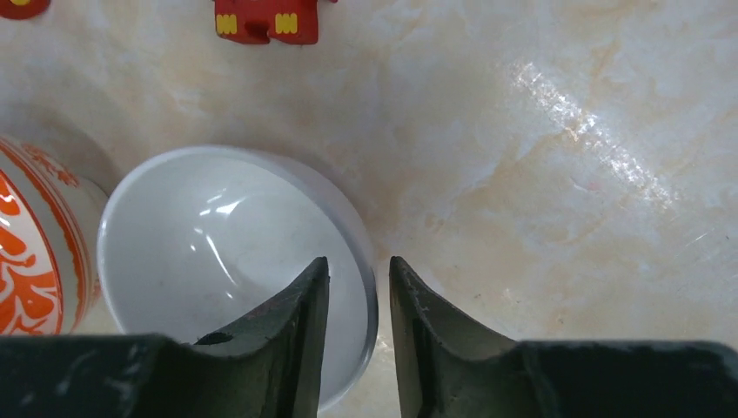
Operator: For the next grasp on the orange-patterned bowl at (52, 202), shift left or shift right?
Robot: left
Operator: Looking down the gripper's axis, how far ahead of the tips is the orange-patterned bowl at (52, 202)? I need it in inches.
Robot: 0.7in
